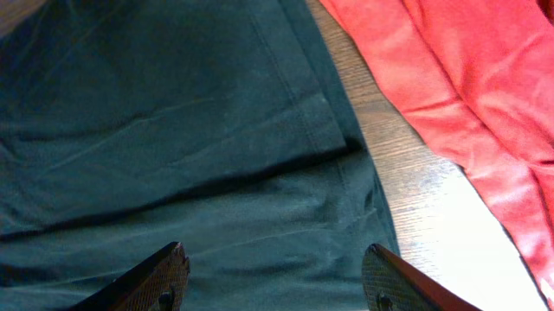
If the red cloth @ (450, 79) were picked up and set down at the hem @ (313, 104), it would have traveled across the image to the left.
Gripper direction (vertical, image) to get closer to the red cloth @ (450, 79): up.
